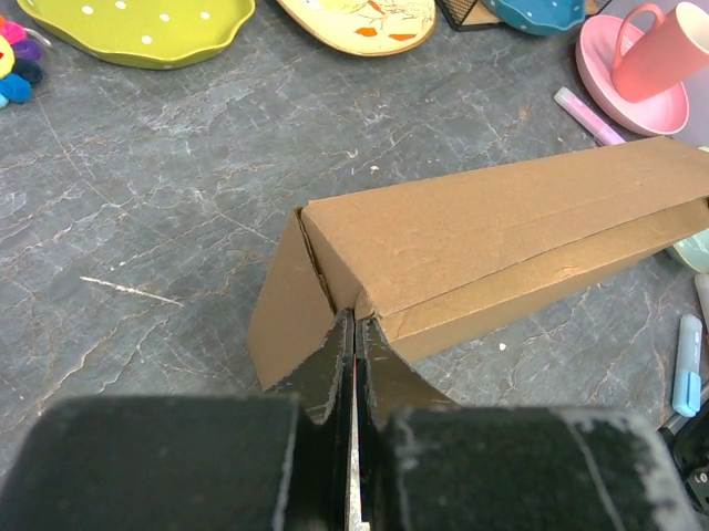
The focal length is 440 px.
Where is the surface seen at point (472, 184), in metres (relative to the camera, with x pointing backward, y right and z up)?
(-0.195, 0.050, 0.037)

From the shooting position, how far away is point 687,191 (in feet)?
0.762

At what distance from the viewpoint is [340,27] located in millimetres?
437

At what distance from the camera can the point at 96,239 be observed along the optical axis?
11.82 inches

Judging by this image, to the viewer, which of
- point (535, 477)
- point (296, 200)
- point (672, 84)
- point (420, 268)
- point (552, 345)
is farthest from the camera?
point (672, 84)

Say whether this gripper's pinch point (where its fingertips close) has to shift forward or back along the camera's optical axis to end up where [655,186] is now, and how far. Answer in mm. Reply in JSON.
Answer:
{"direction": "forward", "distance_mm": 78}

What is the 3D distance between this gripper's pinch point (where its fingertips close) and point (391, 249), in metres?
0.028

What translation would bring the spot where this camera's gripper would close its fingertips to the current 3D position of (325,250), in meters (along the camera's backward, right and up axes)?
(-0.006, -0.011, 0.024)

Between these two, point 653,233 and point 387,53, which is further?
point 387,53

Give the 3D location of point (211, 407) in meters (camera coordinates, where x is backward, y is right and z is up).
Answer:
(-0.034, -0.012, -0.011)

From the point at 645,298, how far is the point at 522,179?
0.384m

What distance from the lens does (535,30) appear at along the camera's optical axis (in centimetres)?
53.7

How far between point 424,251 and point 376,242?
0.018 meters

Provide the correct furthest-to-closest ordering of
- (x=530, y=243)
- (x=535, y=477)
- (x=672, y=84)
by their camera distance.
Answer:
1. (x=672, y=84)
2. (x=530, y=243)
3. (x=535, y=477)

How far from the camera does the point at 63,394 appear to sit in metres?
0.264

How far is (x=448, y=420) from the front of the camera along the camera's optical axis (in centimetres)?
3.3

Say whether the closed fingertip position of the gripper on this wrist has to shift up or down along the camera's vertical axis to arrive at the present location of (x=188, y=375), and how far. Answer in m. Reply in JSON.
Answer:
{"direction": "down", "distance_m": 0.055}

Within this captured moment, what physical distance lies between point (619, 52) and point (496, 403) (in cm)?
51.5

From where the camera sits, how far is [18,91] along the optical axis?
302mm

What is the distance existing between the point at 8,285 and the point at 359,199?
0.248 metres

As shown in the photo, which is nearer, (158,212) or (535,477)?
(535,477)

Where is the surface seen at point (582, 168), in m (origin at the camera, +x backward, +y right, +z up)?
(-0.226, 0.116, 0.052)

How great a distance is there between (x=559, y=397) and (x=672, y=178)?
236 mm

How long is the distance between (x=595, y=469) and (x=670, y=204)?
238 mm

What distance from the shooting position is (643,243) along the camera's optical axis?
220 millimetres

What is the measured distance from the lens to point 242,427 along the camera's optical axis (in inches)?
1.29

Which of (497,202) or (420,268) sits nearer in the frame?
(420,268)
